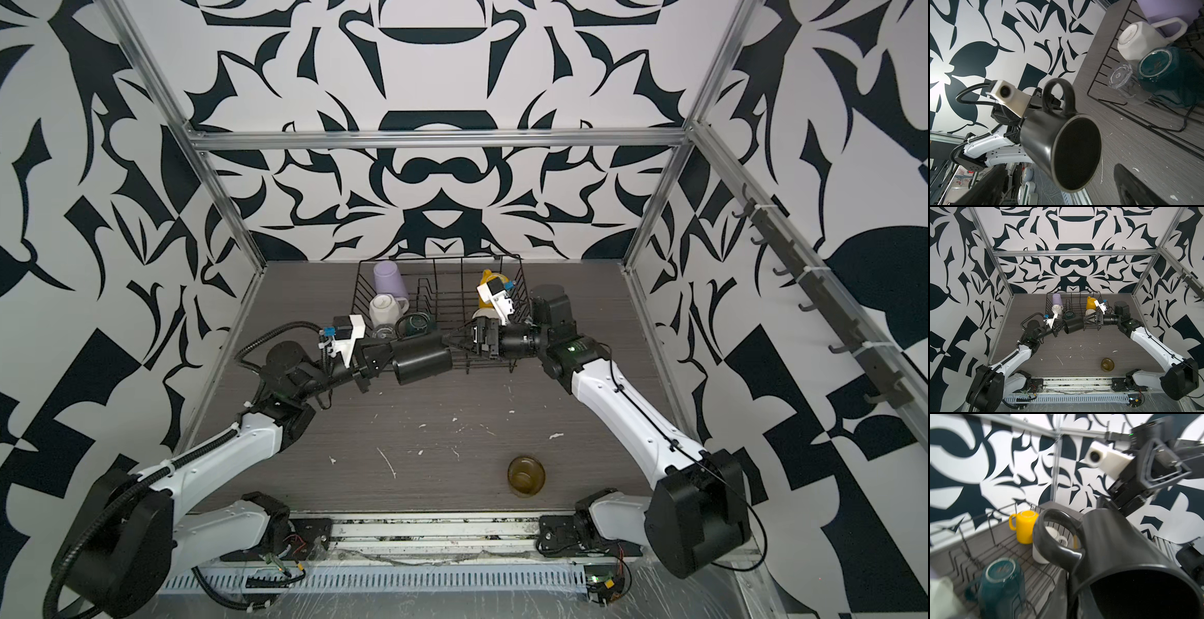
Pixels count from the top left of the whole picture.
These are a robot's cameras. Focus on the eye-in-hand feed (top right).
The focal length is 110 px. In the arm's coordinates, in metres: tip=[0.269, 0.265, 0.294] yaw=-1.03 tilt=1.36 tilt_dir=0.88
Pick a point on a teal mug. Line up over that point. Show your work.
Teal mug: at (1166, 74)
Spot straight below the gripper: (1192, 192)
Offset right in the image ~ 0.084 m, after correcting for the viewing angle (in raw pixels, the point is left of the landing spot)
Offset up in the image ~ 0.122 m
Image right, in the arm's axes = (cos(yaw), sin(yaw)) = (cos(-1.03), sin(-1.03)) = (0.515, -0.857)
Image up, in the arm's axes = (-sin(yaw), cos(yaw)) = (0.857, 0.515)
Move = offset right * image right + offset up * image up = 0.084 * (0.515, -0.857) + 0.122 * (0.857, 0.515) = (0.148, -0.009) m
Goal = tip + move = (0.269, 0.265) + (0.148, -0.009) = (0.417, 0.256) m
Length of the move = sqrt(0.148**2 + (-0.009)**2) = 0.148 m
Lined up to begin with (within 0.02 m)? 0.148 >= 0.02, so no
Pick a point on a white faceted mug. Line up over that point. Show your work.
White faceted mug: at (1139, 42)
Spot straight below the gripper: (1192, 192)
Offset right in the image ~ 0.087 m, after correcting for the viewing angle (in raw pixels, the point is left of the landing spot)
Offset up in the image ~ 0.226 m
Image right, in the arm's axes = (cos(yaw), sin(yaw)) = (cos(-1.03), sin(-1.03)) = (0.515, -0.857)
Image up, in the arm's axes = (-sin(yaw), cos(yaw)) = (0.857, 0.515)
Move = offset right * image right + offset up * image up = 0.087 * (0.515, -0.857) + 0.226 * (0.857, 0.515) = (0.238, 0.042) m
Goal = tip + move = (0.269, 0.265) + (0.238, 0.042) = (0.507, 0.307) m
Length of the move = sqrt(0.238**2 + 0.042**2) = 0.242 m
Lined up to begin with (within 0.02 m)? 0.242 >= 0.02, so no
